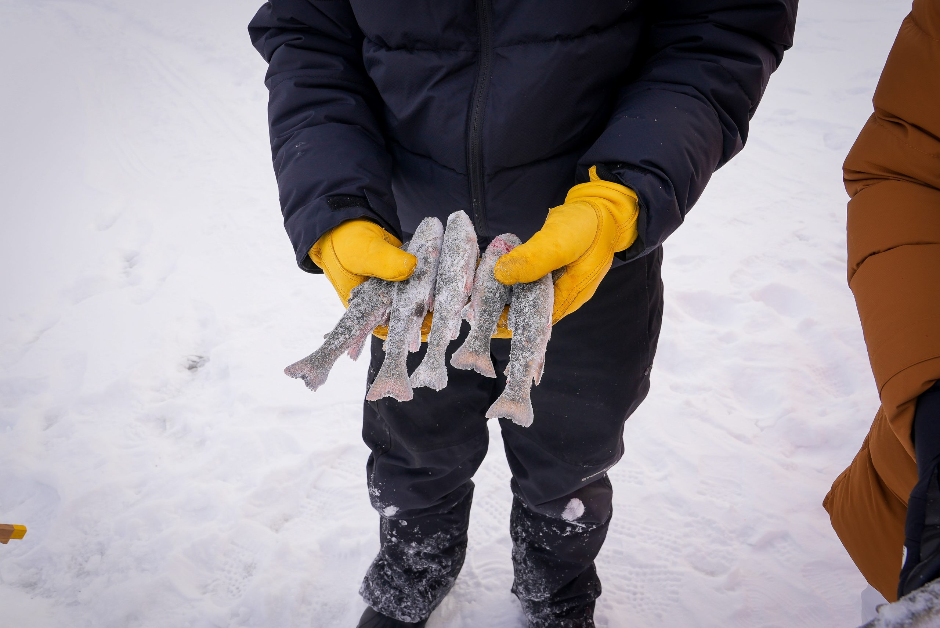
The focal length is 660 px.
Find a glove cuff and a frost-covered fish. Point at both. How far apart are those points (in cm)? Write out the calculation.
Glove cuff: at (610, 205), depth ≈ 75.7 cm
Frost-covered fish: at (409, 313), depth ≈ 77.5 cm
Gap in the image plane ≈ 26.4 cm
Depth gap = 77.5 - 75.7 = 1.8 cm
Straight-line distance = √(gap in the image plane² + depth gap²) = √(26.4² + 1.8²) = 26.5 cm
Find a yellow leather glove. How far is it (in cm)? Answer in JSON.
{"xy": [576, 242], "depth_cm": 71.4}
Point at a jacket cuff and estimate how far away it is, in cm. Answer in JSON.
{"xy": [332, 217], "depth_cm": 79.1}
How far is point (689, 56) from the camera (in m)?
0.790
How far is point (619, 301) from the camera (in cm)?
88.7
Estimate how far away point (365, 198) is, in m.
0.822
